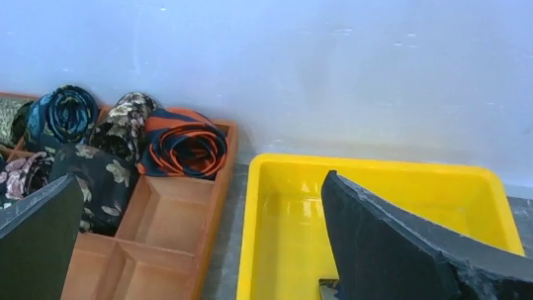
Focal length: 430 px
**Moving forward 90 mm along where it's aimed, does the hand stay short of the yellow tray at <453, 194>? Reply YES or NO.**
YES.

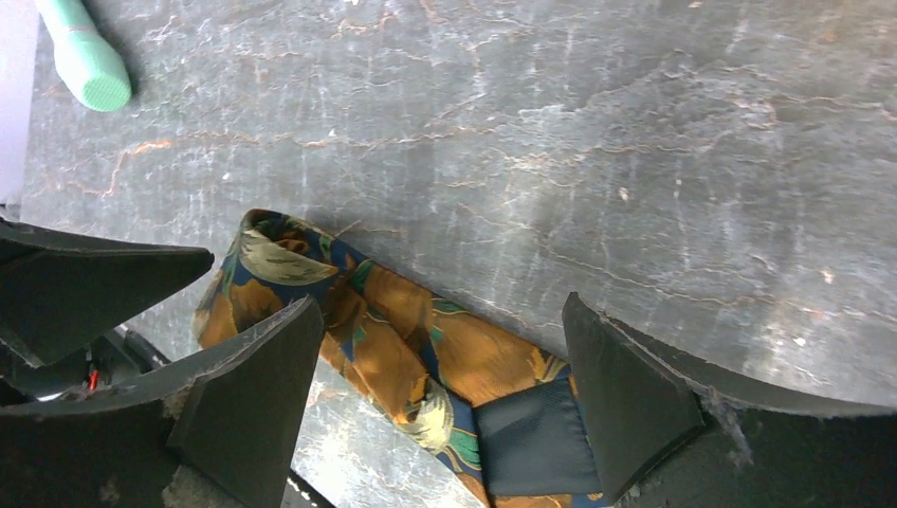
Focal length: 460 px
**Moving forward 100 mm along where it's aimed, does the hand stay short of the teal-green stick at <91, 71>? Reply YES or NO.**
YES.

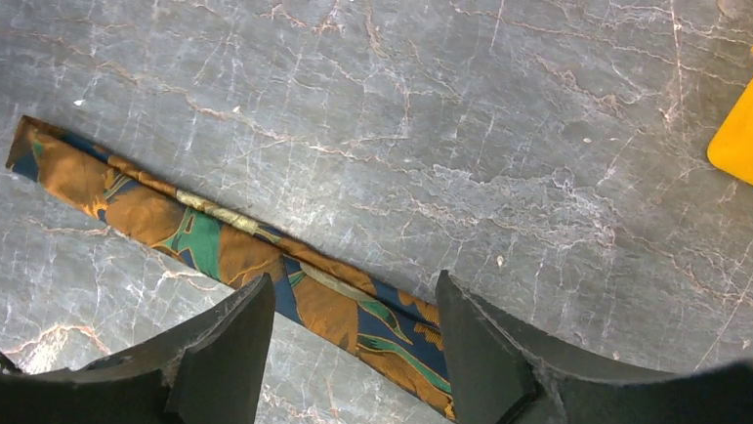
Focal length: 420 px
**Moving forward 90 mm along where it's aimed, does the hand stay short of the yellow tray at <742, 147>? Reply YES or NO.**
NO.

